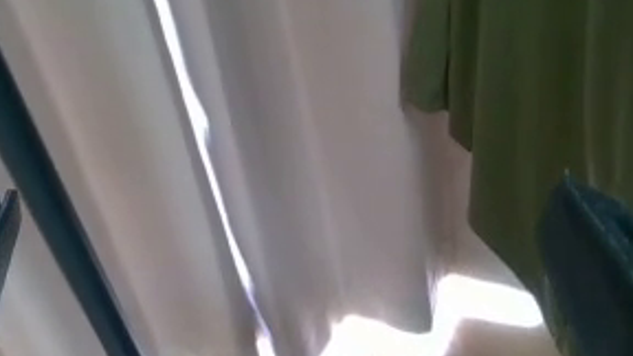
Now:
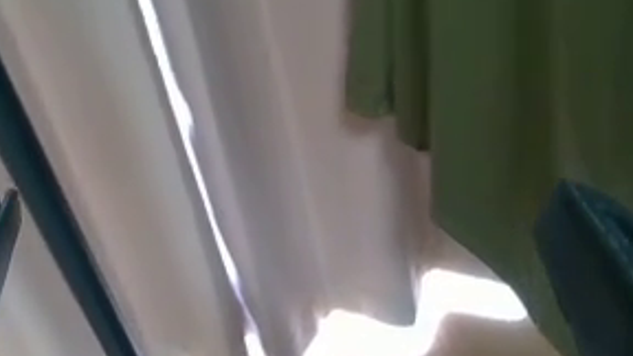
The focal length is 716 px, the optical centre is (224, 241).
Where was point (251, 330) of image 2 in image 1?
[263, 334]
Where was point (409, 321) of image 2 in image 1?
[426, 327]
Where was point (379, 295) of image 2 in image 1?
[395, 300]
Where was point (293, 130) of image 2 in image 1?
[311, 133]
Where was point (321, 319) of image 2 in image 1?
[335, 324]
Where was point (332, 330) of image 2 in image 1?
[346, 335]
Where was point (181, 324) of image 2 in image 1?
[191, 326]
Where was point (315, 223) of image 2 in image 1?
[331, 227]
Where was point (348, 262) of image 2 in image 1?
[363, 266]
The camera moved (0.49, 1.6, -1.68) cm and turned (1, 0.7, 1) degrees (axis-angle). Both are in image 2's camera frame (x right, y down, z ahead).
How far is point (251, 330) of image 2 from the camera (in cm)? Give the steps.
Match in image 1: (263, 334)
Lens distortion: small
With the camera's turn undone = (263, 334) rotated by (-1, -0.7, -1) degrees = (256, 346)
Shift in y = 346 - 330 = 16 px
Pixels from centre = 346 - 241 = 105 px
Depth = (focal length * move down - pixels from centre * move ahead) / shift = (716 * 1.6 - 105 * (-1.68)) / 16 = (1145.6 - (-176.4)) / 16 = 1322 / 16 = 82.6 cm
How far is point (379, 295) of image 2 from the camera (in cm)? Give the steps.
Match in image 1: (395, 300)
Lens distortion: small
With the camera's turn undone = (395, 300) rotated by (-1, -0.7, -1) degrees = (387, 309)
Shift in y = 309 - 295 = 14 px
Pixels from centre = 309 - 241 = 68 px
Depth = (focal length * move down - pixels from centre * move ahead) / shift = (716 * 1.6 - 68 * (-1.68)) / 14 = (1145.6 - (-114.24)) / 14 = 1259.84 / 14 = 90.0 cm
